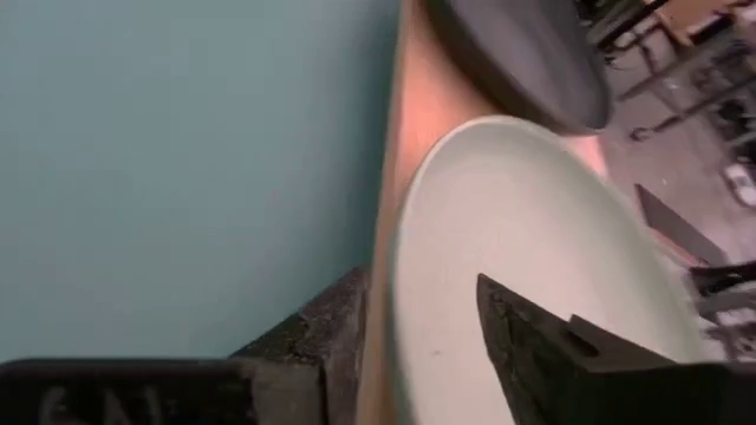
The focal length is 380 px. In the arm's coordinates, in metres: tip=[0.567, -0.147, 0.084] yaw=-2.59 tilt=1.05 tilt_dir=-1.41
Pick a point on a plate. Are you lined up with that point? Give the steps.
Plate: pixel (513, 216)
Spot straight below the gripper: (405, 286)
Error right in the picture: about 0.080 m
Error up in the picture: about 0.060 m
Picture right, in the arm's axes = (cos(yaw), sin(yaw)) = (cos(-2.59), sin(-2.59)) = (-0.852, -0.524)
Picture up, in the arm's axes = (-sin(yaw), cos(yaw)) = (0.524, -0.852)
Move = error right * picture right + error up * picture up = 0.080 * (-0.852, -0.524) + 0.060 * (0.524, -0.852) = (-0.037, -0.093) m
New position = tip + move = (0.567, -0.147) + (-0.037, -0.093) = (0.530, -0.240) m
Length of the move = sqrt((-0.037)^2 + (-0.093)^2) = 0.100 m
Lined up (within 0.02 m)? 0.100 >= 0.02, so no
